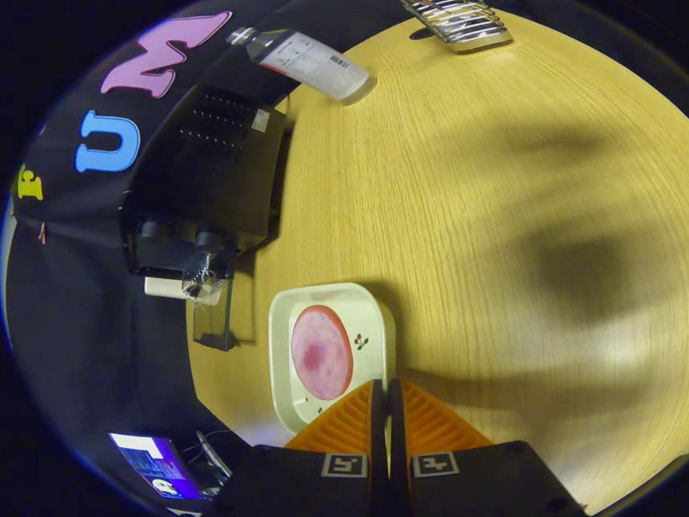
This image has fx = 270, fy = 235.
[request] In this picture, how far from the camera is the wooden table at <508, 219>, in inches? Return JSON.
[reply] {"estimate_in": 5.0}
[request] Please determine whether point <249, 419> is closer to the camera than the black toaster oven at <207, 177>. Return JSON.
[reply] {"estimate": false}
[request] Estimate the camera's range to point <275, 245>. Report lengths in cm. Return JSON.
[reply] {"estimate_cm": 32.6}
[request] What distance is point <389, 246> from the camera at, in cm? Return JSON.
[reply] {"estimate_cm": 19.2}
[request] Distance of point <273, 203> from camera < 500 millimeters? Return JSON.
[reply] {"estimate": true}
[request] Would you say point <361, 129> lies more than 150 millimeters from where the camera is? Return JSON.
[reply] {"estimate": true}
